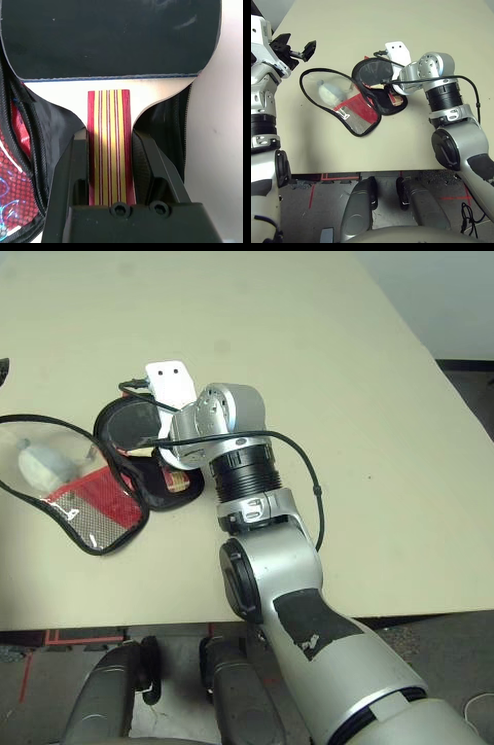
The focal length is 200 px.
the camera and the ping-pong paddle at pixel (x=109, y=38) more than 200 millimetres apart? True or false?

false

Looking at this photo, what's the depth of the spot at pixel (x=95, y=164)? Roughly is fine. Say it as you would aloud.

one hundred fourteen millimetres

Which is further into the scene, the spot at pixel (x=223, y=167) or the spot at pixel (x=122, y=182)?

the spot at pixel (x=223, y=167)

From where this photo was taken, how far away is the spot at pixel (x=227, y=205)? Roughly is fine. Say it as you would aloud.

one hundred fifty-five millimetres

Is the spot at pixel (x=150, y=74) more than 60 millimetres from where the picture was taken? True or false?

true

dist the spot at pixel (x=95, y=164) to the ping-pong paddle at pixel (x=109, y=38)? Roughly is fine. Say it as you would aloud.

seventy-two millimetres

